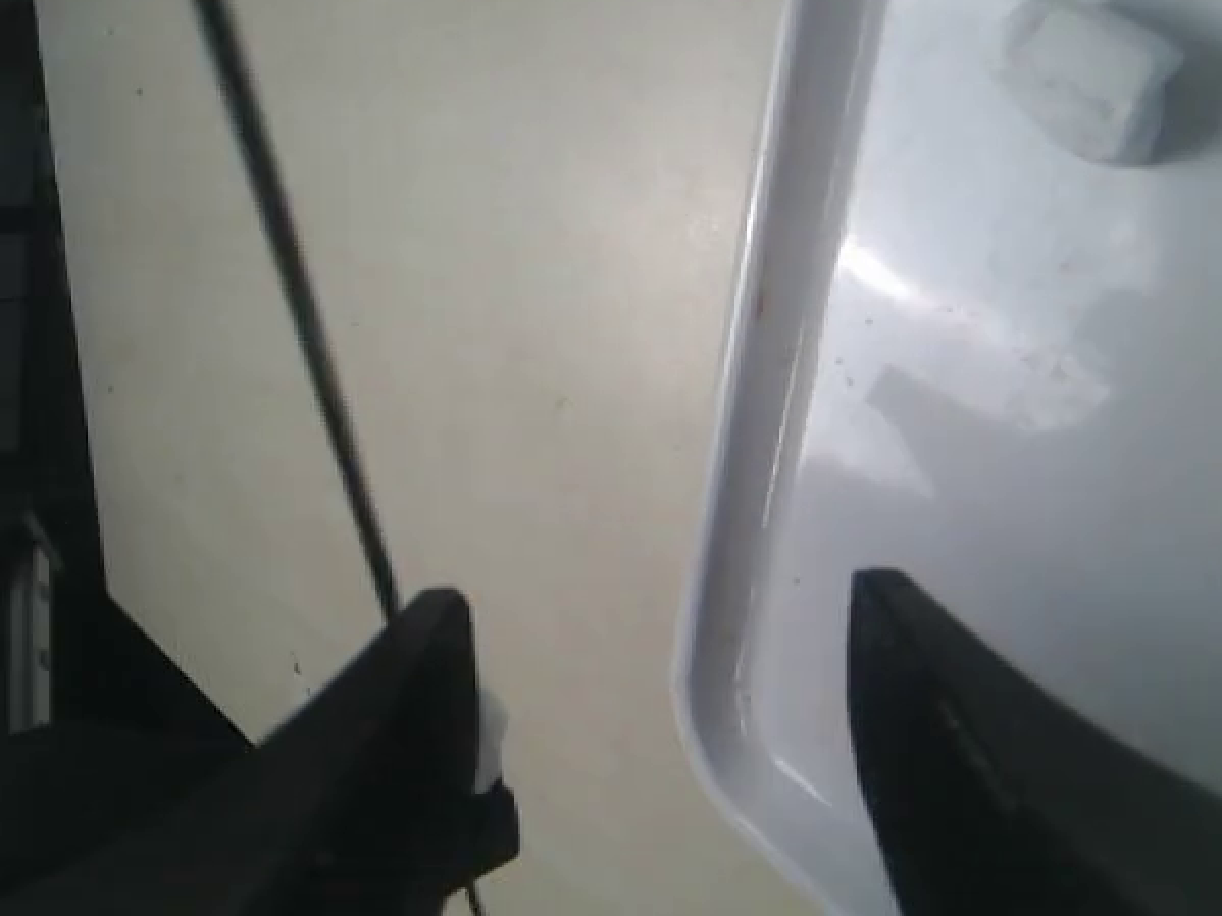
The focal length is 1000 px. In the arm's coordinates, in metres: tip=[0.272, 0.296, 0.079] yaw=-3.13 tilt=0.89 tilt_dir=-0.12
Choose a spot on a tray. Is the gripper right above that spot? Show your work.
Tray: pixel (1016, 360)
Going straight down, the gripper lands at: (1057, 502)
Offset right in the image ≈ -0.011 m
Offset up in the image ≈ 0.024 m
Image right, in the arm's axes = (cos(yaw), sin(yaw)) = (cos(-3.13), sin(-3.13)) = (-1.000, -0.012)
Image up, in the arm's axes = (-sin(yaw), cos(yaw)) = (0.012, -1.000)
Move = offset right * image right + offset up * image up = -0.011 * (-1.000, -0.012) + 0.024 * (0.012, -1.000) = (0.011, -0.024) m
New position = tip + move = (0.272, 0.296) + (0.011, -0.024) = (0.283, 0.272) m
Length of the move = sqrt(0.011^2 + (-0.024)^2) = 0.026 m
Lined up (within 0.02 m)? 0.026 >= 0.02, so no
